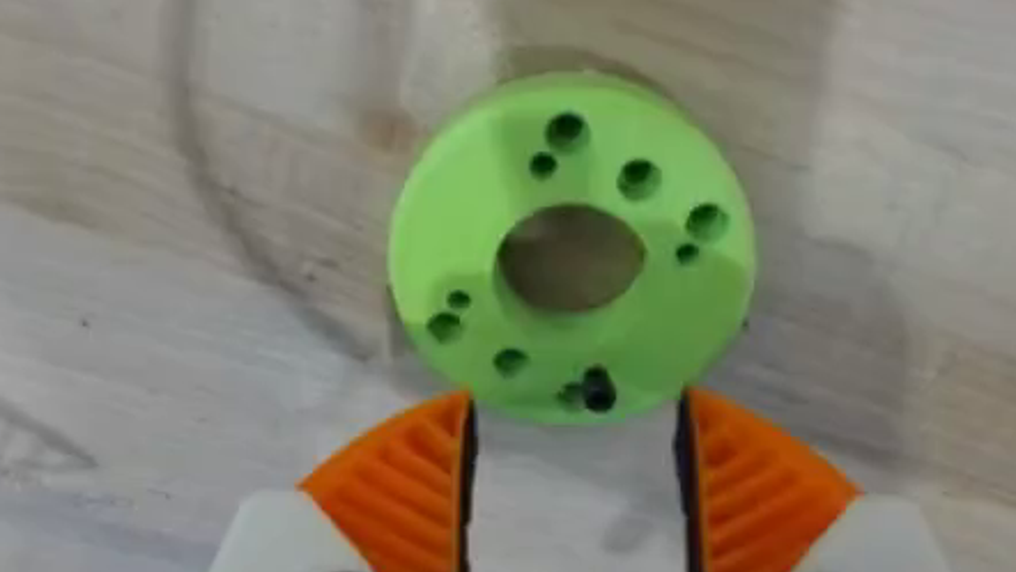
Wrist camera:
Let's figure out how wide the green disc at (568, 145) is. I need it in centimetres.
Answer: 8.7 cm.
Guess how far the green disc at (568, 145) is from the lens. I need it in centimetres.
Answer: 18.9 cm.
